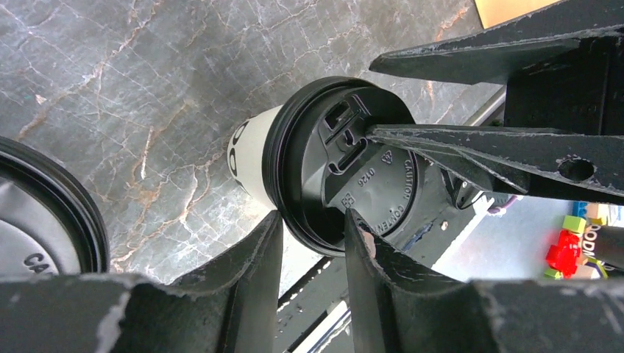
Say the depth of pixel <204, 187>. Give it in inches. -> 9.0
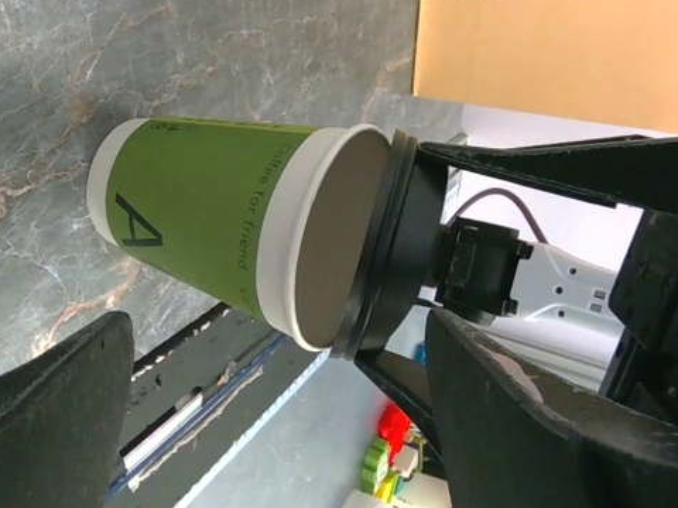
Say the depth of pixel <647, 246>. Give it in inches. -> 8.2
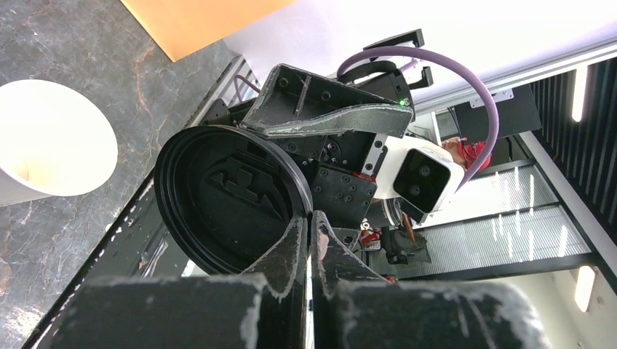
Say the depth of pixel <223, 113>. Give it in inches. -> 24.5
